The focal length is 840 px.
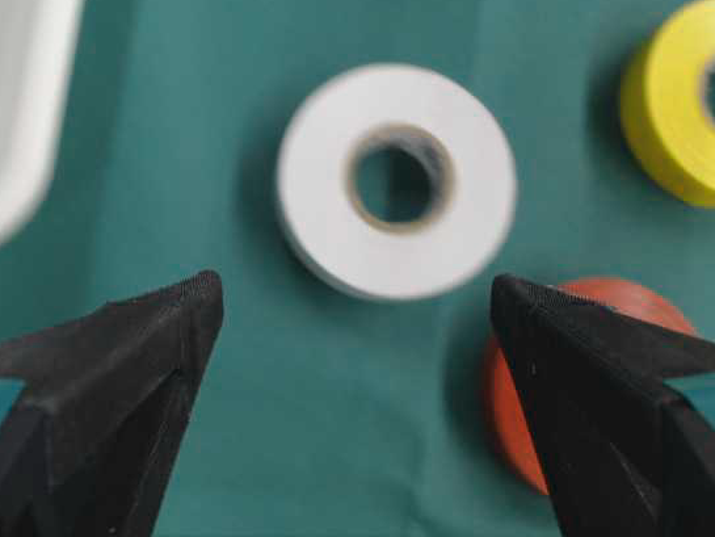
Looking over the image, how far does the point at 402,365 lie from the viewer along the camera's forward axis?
0.893 ft

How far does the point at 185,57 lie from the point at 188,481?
0.441 feet

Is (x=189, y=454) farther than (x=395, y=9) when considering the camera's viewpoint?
No

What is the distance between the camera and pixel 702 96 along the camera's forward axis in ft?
0.954

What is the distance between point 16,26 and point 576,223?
0.644ft

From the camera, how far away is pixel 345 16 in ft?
0.934

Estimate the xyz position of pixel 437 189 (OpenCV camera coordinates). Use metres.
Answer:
(0.026, -0.026, 0.274)

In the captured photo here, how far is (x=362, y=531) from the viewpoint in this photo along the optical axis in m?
0.263

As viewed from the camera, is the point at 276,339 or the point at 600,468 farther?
the point at 276,339

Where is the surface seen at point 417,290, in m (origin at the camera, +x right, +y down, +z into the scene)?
(0.019, 0.007, 0.259)

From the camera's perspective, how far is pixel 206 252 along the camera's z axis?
10.34 inches

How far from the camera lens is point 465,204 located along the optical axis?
26.6cm

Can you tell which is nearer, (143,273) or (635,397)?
(635,397)

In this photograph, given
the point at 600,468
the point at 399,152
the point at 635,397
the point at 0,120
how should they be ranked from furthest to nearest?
the point at 399,152 → the point at 0,120 → the point at 600,468 → the point at 635,397

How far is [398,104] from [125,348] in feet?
0.548

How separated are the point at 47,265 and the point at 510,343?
0.506ft

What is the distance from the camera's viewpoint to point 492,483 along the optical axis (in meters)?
0.274

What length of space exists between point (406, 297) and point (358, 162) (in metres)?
0.051

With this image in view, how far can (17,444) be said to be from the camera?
0.091m

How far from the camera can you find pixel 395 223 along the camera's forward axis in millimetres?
278

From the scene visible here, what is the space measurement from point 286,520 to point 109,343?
156 millimetres

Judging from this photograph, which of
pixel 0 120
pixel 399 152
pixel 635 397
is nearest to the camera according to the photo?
pixel 635 397

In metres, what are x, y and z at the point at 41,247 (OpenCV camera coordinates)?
(-0.096, -0.006, 0.252)
